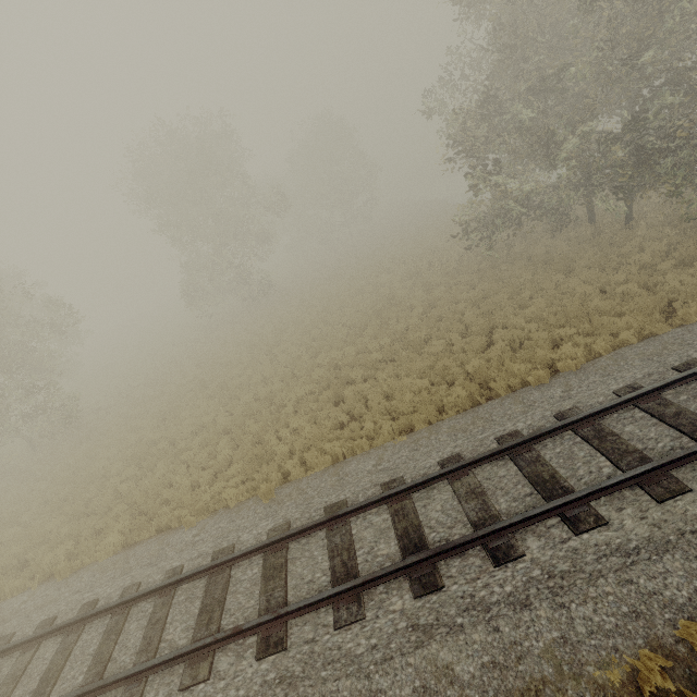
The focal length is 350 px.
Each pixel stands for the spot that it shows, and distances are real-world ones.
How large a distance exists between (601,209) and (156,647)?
2619 cm

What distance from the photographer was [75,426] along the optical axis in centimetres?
1997

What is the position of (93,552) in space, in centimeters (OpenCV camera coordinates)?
(-756, 604, 1031)

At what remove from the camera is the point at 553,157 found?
46.4 ft

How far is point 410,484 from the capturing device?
7359mm

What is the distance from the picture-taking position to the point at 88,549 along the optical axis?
34.3 ft

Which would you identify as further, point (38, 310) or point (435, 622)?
point (38, 310)

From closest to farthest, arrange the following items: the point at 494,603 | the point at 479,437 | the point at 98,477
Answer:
the point at 494,603 → the point at 479,437 → the point at 98,477

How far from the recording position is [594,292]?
11781mm

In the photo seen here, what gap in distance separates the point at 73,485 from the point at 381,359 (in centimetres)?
1373

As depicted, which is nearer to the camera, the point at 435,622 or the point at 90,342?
the point at 435,622

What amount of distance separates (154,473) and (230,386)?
17.6 ft

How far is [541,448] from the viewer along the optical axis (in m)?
7.20

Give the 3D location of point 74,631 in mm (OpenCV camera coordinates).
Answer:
(-5891, 6079, 7496)

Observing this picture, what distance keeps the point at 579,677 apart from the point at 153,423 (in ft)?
56.6

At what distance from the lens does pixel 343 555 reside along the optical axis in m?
6.69

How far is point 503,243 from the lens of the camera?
20641 mm

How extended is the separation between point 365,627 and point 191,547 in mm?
5246

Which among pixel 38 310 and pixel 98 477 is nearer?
pixel 98 477

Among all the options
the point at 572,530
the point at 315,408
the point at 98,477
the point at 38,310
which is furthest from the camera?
the point at 38,310
